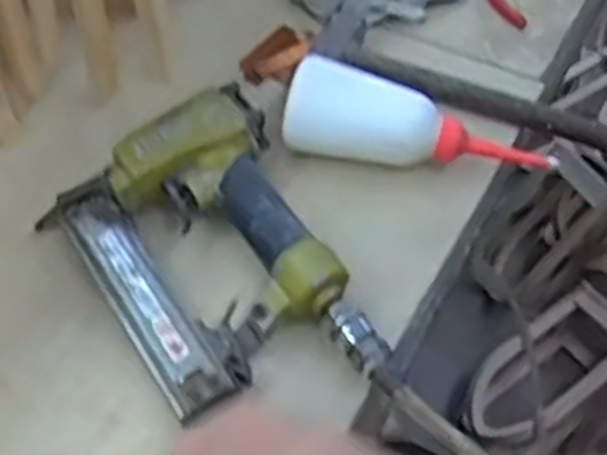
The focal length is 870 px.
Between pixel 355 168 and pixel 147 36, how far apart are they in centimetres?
18.1

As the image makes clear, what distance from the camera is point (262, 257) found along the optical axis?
20.98 inches

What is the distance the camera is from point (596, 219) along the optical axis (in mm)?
1281

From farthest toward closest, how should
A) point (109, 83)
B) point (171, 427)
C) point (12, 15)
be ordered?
1. point (109, 83)
2. point (12, 15)
3. point (171, 427)

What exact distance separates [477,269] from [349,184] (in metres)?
0.736

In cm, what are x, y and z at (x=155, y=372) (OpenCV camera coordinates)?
(-8.1, 7.9, 50.0)

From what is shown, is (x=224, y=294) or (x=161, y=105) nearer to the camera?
(x=224, y=294)

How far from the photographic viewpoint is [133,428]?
49.3 centimetres

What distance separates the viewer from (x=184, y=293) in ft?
1.811

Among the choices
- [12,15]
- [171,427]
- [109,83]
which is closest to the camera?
[171,427]

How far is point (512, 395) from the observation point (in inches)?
45.91

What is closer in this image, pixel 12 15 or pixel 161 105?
pixel 12 15

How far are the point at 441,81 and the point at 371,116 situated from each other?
2.87 inches

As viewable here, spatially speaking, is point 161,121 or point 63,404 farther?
point 161,121

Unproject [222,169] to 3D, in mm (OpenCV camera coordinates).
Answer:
(-51, -37, 558)

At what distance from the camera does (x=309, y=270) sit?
49.9 cm

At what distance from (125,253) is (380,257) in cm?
15.8

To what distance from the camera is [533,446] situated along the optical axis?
3.666 feet

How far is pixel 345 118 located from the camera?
597 millimetres

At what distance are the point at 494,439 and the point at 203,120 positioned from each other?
2.406 feet

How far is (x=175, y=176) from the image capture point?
56.6cm

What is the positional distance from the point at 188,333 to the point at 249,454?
0.122 metres

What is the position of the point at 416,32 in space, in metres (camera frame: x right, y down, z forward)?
(0.092, -0.158, 0.691)
